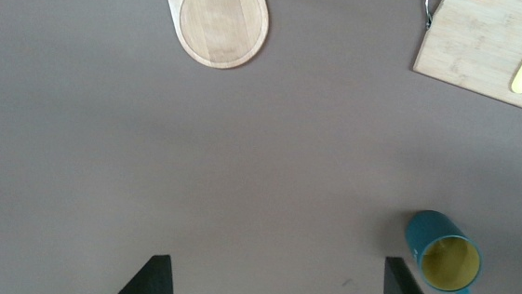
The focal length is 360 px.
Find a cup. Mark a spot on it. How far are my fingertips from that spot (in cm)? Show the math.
Where the fingertips would meet: at (278, 277), depth ≈ 16.4 cm
Cup: at (448, 257), depth ≈ 52.8 cm
Forward = object depth - fingertip depth = 52.8 - 16.4 = 36.4 cm
Right of the fingertips ≈ 22.7 cm
Down from the fingertips ≈ 10.9 cm
Straight-line distance = sqrt(forward^2 + right^2 + down^2) = sqrt(36.4^2 + 22.7^2 + 10.9^2) = 44.3 cm
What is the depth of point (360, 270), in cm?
58.2
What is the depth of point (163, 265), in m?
0.142
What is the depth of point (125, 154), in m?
0.570
